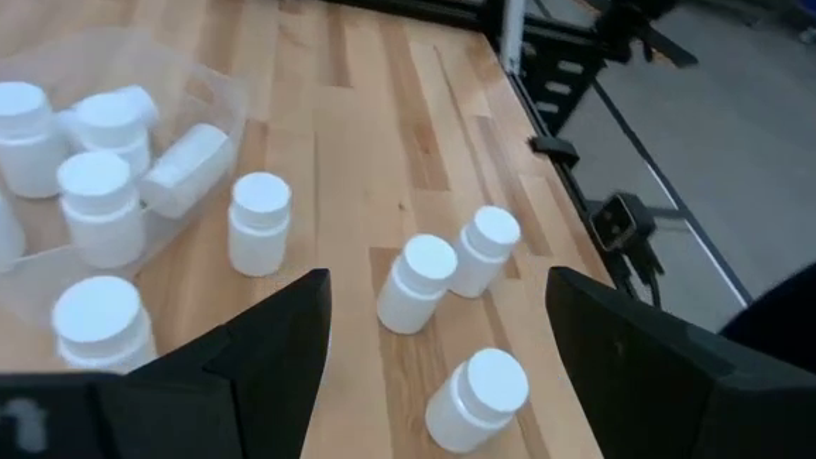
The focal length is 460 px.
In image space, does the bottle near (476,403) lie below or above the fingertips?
below
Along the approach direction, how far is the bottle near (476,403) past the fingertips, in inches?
3.7
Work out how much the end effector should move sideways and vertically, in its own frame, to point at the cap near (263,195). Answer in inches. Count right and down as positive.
[-3.9, 1.4]
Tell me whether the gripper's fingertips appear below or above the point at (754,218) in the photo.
below
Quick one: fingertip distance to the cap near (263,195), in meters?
0.209
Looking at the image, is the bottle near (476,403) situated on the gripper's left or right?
right
